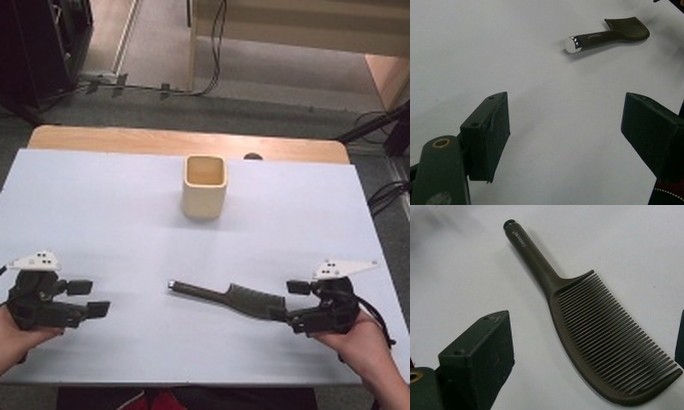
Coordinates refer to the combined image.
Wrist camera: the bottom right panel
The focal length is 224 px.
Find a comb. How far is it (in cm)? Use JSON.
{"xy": [599, 331], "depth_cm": 16.2}
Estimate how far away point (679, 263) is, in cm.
16.9
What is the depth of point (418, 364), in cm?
20.7
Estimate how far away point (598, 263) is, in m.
0.195
